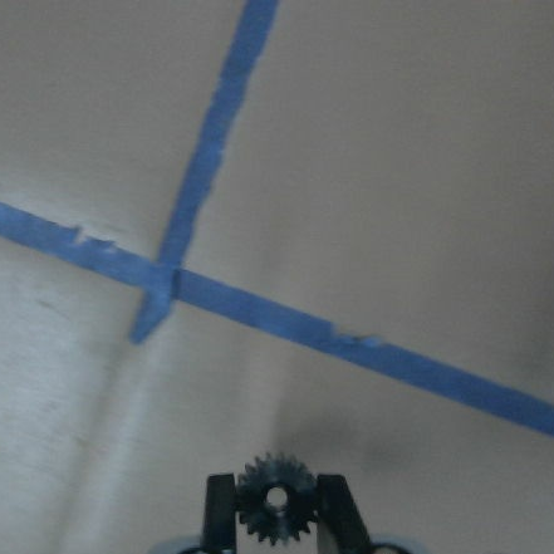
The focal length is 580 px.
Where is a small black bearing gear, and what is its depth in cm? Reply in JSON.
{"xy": [275, 490], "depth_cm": 15.7}
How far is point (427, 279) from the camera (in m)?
0.18
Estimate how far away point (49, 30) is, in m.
0.18
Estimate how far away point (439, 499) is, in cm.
18.5
